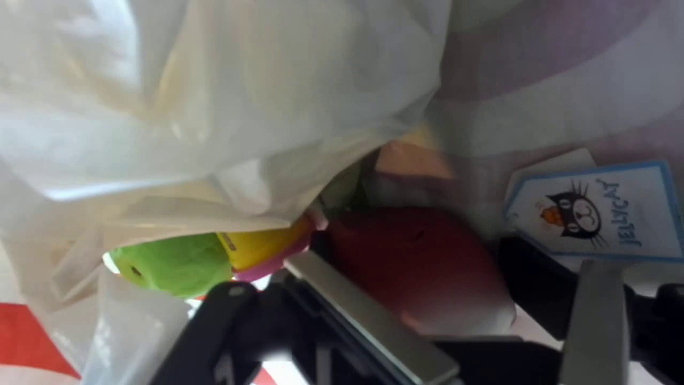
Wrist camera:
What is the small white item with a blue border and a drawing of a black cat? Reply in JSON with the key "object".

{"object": "tag"}

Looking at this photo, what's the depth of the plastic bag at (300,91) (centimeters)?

About 10.8 cm.

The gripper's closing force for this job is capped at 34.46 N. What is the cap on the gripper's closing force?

The closing force is capped at 34.46 N.

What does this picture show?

A close-up from a gripper's camera shows a dark red object with a Jellycat tag beside it, a whitish plastic bag, and a green, yellow and pink item partly under the bag.

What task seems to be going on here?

The gripper seems to be picking up or placing a dark red object next to a plastic bag.

